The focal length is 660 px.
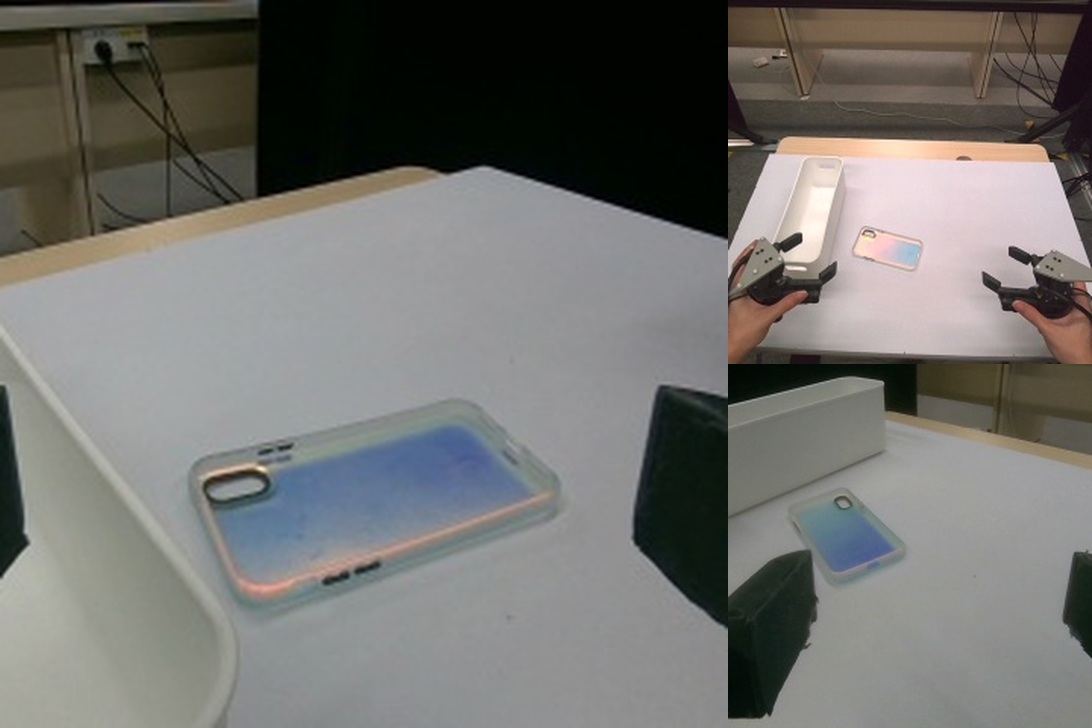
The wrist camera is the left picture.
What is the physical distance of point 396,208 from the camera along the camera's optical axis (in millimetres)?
581

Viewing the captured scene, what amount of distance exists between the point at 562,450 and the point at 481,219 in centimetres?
29.6

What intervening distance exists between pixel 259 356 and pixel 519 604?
190mm

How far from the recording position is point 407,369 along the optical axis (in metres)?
0.374

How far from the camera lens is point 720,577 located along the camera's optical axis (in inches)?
3.29

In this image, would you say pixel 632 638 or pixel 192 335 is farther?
pixel 192 335

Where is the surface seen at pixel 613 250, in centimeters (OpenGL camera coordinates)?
(19.0, 8.7, -53.5)

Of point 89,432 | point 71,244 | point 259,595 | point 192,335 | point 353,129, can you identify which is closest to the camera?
point 259,595

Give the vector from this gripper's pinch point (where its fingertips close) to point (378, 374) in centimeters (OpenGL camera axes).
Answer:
(1.2, 0.2, -25.1)

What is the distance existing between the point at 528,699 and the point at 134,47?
65.38 inches

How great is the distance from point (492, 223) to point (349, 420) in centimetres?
30.5

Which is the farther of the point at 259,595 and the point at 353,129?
the point at 353,129

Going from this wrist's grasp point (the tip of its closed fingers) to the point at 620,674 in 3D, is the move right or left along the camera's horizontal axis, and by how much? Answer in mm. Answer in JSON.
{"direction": "right", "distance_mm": 90}

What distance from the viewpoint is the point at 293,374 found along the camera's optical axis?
356 millimetres

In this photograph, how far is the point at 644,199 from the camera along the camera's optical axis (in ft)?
3.679

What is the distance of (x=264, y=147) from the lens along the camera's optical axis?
4.948 feet

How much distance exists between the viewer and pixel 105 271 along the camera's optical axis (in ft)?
1.442

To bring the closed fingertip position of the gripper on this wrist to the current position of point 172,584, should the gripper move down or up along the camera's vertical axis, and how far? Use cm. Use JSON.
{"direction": "down", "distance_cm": 3.8}

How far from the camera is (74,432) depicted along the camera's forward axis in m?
0.156

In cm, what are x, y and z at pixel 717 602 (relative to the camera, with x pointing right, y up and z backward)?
(4.2, -2.9, -8.5)

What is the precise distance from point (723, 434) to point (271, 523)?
20.9cm

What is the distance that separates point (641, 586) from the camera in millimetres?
262

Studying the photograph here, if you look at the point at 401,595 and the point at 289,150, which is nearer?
the point at 401,595

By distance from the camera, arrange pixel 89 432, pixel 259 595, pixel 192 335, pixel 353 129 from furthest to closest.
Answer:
pixel 353 129, pixel 192 335, pixel 89 432, pixel 259 595

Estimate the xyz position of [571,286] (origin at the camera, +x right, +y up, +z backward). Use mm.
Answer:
(141, 53, -476)

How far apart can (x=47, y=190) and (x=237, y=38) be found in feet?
2.160

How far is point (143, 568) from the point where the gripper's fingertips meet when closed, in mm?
66
